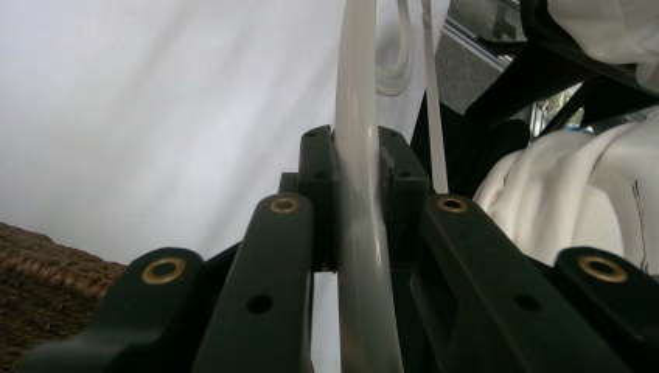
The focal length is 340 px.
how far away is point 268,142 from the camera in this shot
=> That's 27.1 cm.
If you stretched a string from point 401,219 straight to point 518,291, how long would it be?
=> Around 3.7 cm.
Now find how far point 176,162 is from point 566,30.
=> Best guess: 38.2 cm.
